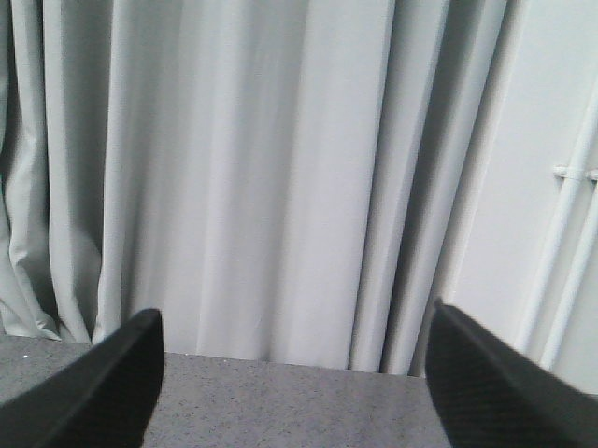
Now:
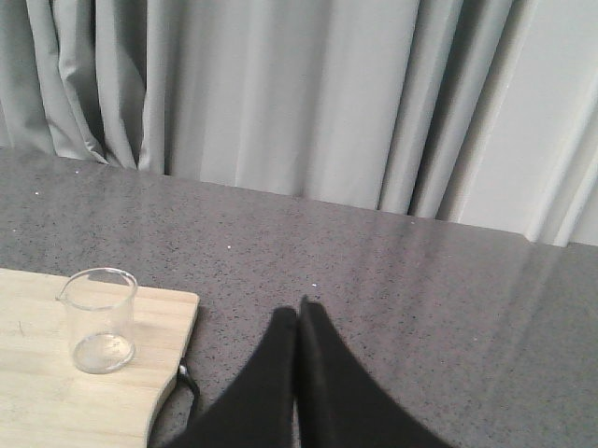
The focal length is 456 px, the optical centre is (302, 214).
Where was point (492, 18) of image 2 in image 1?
[442, 186]
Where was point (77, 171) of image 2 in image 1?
[25, 355]
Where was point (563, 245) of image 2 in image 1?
hidden
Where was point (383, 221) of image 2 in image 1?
[354, 387]
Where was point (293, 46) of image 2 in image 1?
[252, 217]
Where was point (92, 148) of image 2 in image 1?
[43, 326]
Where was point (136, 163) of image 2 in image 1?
[90, 337]
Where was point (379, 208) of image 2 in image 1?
[350, 367]
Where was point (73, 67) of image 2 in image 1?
[24, 252]
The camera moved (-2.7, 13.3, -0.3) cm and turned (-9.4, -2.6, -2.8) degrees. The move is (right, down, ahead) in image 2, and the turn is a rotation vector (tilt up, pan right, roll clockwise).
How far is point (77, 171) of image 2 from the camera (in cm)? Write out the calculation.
In image 1: (25, 355)
Lens distortion: small
Corrected for the turn = (25, 355) rotated by (9.4, 2.6, 2.8) degrees = (57, 262)
Parallax in y = 262 - 171 = 91 px
Pixels from centre = 262 - 214 = 48 px
Depth = (focal length · move down - pixels from centre · move ahead) / parallax = (456 · 13.3 - 48 · (-0.3)) / 91 = (6064.8 - (-14.4)) / 91 = 6079.2 / 91 = 66.8 cm
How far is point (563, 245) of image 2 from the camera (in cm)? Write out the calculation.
In image 1: hidden, so can't triangulate
Estimated depth ≈ 73.6 cm
